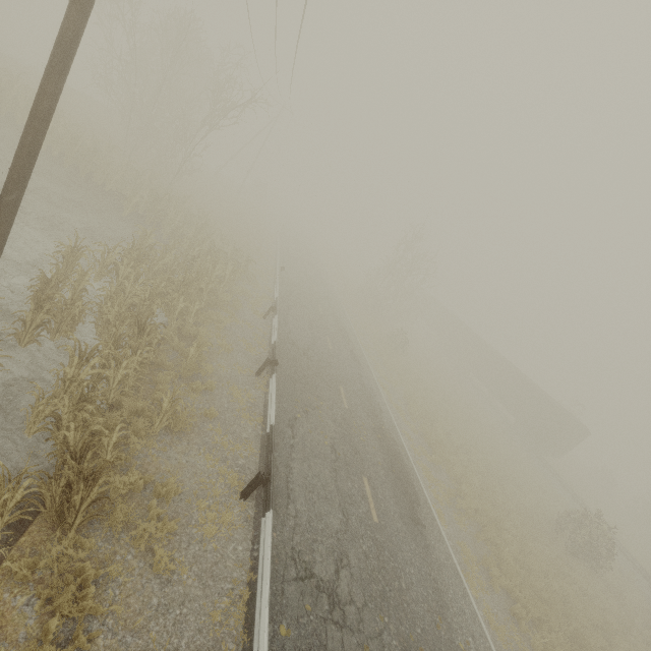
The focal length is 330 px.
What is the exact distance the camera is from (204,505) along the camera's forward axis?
6.77m

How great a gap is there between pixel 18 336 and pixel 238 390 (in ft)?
18.3

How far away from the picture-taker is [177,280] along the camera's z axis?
35.9 feet

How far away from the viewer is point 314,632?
239 inches

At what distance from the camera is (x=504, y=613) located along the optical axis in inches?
410

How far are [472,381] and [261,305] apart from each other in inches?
1373

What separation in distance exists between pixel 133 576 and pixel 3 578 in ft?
5.36

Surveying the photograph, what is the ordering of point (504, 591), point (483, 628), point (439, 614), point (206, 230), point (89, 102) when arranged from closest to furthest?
point (439, 614)
point (483, 628)
point (504, 591)
point (206, 230)
point (89, 102)

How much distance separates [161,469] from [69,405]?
7.19 feet

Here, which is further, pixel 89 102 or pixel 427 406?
pixel 89 102

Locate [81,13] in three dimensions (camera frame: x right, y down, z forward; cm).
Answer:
(-349, -446, 466)

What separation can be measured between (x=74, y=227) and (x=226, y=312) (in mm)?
6491

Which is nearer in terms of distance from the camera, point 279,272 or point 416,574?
point 416,574

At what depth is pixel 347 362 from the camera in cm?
1859

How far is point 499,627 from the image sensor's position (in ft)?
31.9

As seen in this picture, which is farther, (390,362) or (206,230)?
(390,362)

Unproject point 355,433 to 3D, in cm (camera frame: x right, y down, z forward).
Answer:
(118, 425, 1276)

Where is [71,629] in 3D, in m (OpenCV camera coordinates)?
(-3.41, 4.08, 4.37)

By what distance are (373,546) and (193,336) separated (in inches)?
335

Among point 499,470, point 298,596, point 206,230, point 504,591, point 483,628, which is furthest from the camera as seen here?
point 499,470

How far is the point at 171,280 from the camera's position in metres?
10.8

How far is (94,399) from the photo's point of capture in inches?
243
